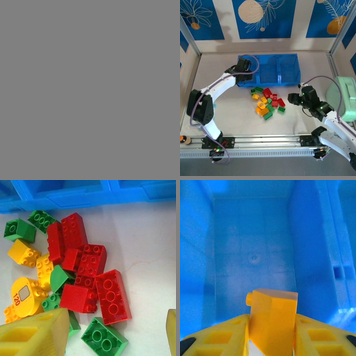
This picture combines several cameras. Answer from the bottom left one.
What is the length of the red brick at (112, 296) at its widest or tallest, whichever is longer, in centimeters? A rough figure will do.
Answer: Approx. 6 centimeters
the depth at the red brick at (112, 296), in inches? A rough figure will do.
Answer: Approx. 9 inches
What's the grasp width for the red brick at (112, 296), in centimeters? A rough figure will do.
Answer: Approx. 3 centimeters
